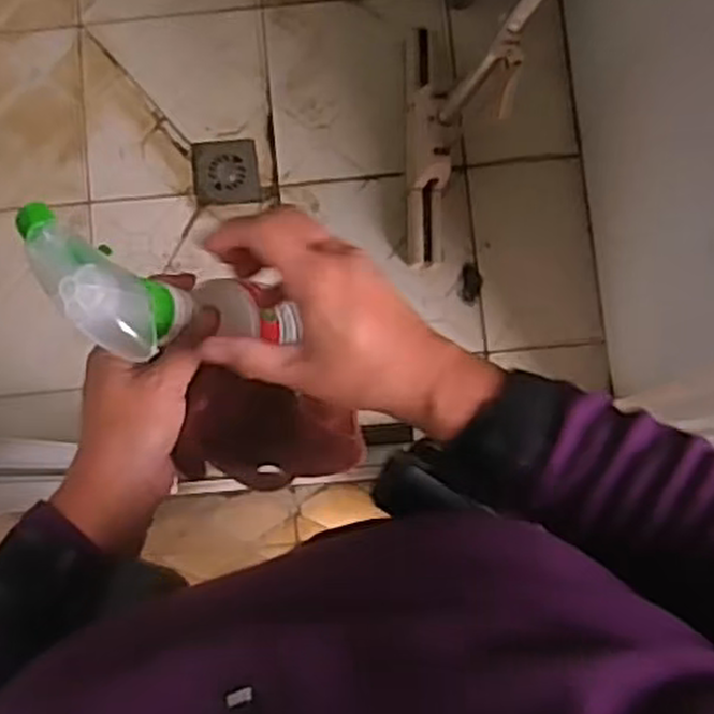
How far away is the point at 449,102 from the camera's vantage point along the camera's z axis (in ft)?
3.94

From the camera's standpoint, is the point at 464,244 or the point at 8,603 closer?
the point at 8,603

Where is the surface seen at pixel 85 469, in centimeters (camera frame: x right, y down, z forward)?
(-13.4, 5.6, 41.8)

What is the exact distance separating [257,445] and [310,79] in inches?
40.20

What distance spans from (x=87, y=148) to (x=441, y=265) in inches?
24.02

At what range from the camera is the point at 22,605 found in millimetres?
389

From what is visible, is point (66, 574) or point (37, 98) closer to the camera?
point (66, 574)

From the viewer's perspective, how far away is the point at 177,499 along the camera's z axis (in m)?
1.38

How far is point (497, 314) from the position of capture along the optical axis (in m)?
1.36

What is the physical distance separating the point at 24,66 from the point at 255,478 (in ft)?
3.58

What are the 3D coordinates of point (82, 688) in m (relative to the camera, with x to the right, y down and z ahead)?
(-0.091, 0.109, 0.277)

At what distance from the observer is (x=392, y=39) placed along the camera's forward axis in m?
1.42

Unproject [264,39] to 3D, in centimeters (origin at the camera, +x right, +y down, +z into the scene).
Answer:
(-15.6, -52.5, 143.9)

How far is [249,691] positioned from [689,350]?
925 millimetres

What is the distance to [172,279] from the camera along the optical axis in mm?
482

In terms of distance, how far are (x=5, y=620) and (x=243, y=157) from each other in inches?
44.20

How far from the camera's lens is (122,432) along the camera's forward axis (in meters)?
0.42

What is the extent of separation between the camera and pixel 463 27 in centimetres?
143.7

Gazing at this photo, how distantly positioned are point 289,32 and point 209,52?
0.14 meters

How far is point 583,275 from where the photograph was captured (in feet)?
4.48
